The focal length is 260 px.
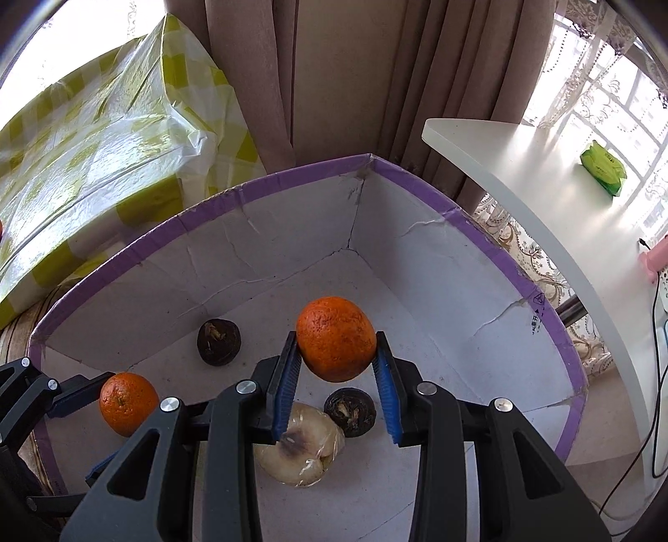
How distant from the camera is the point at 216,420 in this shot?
6.0cm

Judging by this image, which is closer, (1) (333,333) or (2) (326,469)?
(1) (333,333)

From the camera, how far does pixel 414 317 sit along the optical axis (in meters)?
0.236

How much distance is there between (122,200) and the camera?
143 mm

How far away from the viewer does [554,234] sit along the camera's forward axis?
150 mm

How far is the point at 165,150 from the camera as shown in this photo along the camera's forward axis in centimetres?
18.1

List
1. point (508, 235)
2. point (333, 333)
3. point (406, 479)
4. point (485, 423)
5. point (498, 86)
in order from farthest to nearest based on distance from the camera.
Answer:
point (508, 235), point (498, 86), point (406, 479), point (333, 333), point (485, 423)

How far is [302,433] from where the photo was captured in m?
0.149

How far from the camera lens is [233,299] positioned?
21.8 centimetres

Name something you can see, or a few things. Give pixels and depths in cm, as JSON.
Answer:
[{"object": "open box", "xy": [416, 182], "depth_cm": 16.9}]

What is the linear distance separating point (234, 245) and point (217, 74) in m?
0.287

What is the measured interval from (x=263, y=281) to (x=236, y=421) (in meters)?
0.177

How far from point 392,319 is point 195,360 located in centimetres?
18.5

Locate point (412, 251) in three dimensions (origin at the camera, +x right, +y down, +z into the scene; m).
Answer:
(0.064, -0.021, 0.207)

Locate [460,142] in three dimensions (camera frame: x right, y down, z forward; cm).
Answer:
(12.0, -13.0, 20.4)

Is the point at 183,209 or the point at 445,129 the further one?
the point at 445,129

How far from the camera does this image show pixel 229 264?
0.618 ft

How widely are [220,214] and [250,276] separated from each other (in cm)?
7.5
